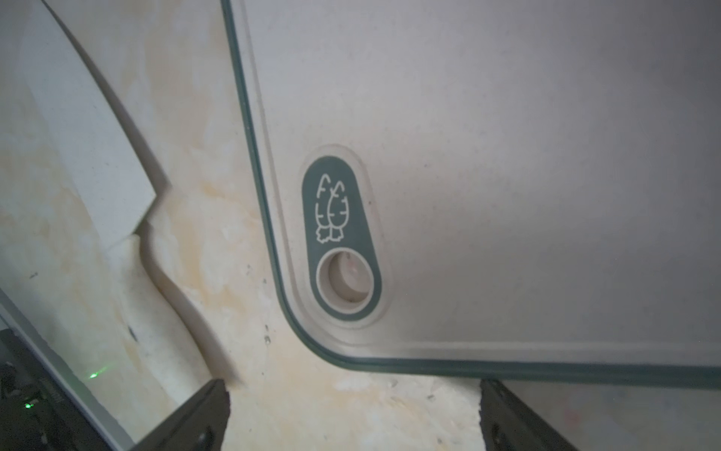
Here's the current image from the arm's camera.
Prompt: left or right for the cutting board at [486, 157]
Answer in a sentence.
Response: Relative to the gripper, the cutting board at [486, 157] is on the right.

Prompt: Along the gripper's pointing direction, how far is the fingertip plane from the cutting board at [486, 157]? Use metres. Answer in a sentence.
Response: The forward distance from the fingertips along the gripper's axis to the cutting board at [486, 157] is 0.024 m.

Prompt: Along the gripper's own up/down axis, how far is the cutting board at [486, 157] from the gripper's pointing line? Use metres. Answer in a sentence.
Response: In the tool frame, the cutting board at [486, 157]'s up/down displacement from the approach line is 0.070 m up.

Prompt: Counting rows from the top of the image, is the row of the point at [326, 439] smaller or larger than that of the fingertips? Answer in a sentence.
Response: The row number is larger for the point at [326, 439].

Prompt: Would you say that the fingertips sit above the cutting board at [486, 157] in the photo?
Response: No.

